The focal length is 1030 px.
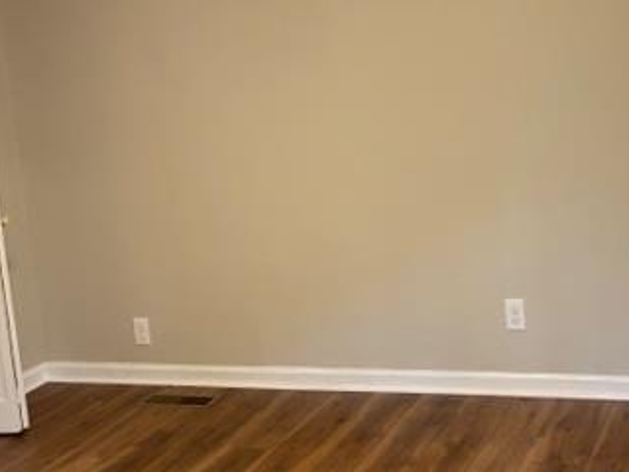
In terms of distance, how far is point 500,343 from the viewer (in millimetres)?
4143

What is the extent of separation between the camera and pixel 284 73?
4.28 metres

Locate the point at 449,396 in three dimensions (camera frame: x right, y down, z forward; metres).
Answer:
(0.55, 0.66, 4.24)

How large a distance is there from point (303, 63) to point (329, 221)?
26.1 inches

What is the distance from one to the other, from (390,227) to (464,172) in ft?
1.31

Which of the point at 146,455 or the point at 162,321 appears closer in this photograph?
the point at 146,455

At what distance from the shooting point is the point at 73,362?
5.00 metres

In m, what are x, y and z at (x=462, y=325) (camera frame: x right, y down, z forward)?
(0.61, 0.37, 4.19)

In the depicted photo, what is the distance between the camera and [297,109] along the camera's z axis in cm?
429

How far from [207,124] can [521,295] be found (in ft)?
5.02

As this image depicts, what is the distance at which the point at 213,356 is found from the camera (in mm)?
4721

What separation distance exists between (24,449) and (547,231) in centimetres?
221

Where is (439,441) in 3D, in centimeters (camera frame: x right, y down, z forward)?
(46, 75, 380)

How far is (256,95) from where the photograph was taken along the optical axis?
435cm

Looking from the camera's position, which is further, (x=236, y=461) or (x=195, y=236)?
(x=195, y=236)

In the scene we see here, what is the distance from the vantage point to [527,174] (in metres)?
3.94

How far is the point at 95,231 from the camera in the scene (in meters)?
4.81

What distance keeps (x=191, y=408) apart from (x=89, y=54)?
5.26 feet

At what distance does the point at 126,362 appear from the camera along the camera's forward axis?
4893mm

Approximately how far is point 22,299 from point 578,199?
2.60 metres

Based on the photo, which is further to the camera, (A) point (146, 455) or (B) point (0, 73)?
(B) point (0, 73)
